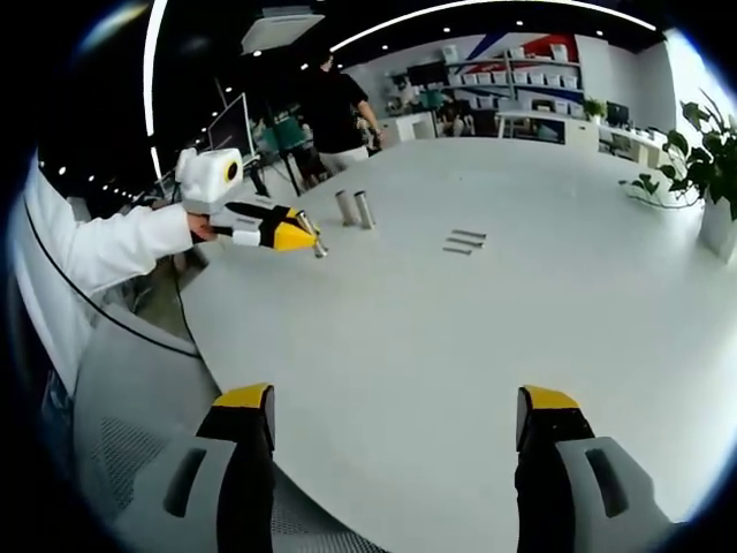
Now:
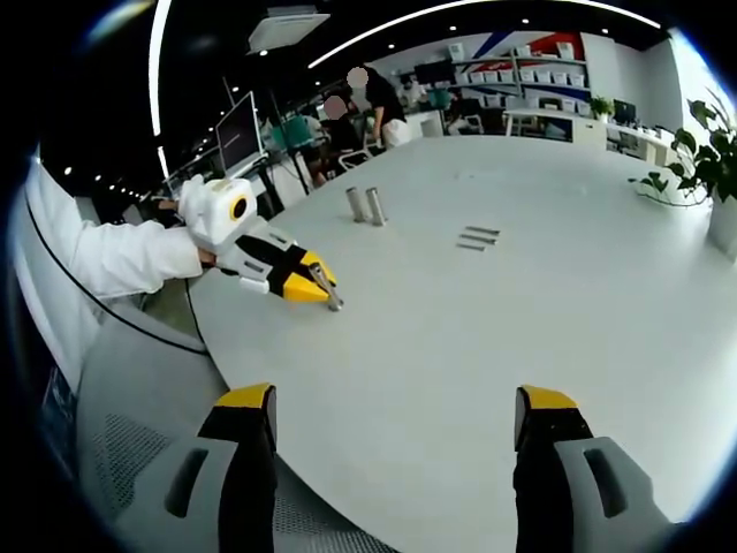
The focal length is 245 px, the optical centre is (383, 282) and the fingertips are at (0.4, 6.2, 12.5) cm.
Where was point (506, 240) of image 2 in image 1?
[494, 242]
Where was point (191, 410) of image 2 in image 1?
[184, 414]
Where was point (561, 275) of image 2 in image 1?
[549, 278]
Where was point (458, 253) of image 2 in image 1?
[446, 256]
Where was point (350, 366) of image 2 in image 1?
[341, 365]
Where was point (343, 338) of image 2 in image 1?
[335, 337]
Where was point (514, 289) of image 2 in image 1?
[501, 292]
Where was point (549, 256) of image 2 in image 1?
[538, 258]
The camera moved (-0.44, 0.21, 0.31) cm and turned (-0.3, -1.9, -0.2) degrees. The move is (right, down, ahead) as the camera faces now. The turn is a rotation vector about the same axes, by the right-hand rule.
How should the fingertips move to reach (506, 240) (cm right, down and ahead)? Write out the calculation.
Match in image 1: (494, 242)
Lens distortion: small
With the camera's turn undone = (494, 242) rotated by (0.3, 1.9, 0.2) degrees = (504, 240)
Shift in x = 504 − 506 = -2 px, too small to triangulate
Depth ≈ 29.1 cm
Right of the camera ≈ 16.2 cm
Down from the camera ≈ -5.5 cm
From the fingertips = (right, down, depth) − fingertips = (16.2, -5.5, 29.1) − (0.4, 6.2, 12.5) = (15.8, -11.7, 16.6) cm
Between the fingers? no
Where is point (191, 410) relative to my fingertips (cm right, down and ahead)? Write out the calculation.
Match in image 1: (184, 414)
Lens distortion: too large to triangulate
Depth ≈ 18.9 cm
Right of the camera ≈ -22.3 cm
Down from the camera ≈ 15.0 cm
From the fingertips = (right, down, depth) − fingertips = (-22.3, 15.0, 18.9) − (0.4, 6.2, 12.5) = (-22.7, 8.8, 6.4) cm
Between the fingers? no
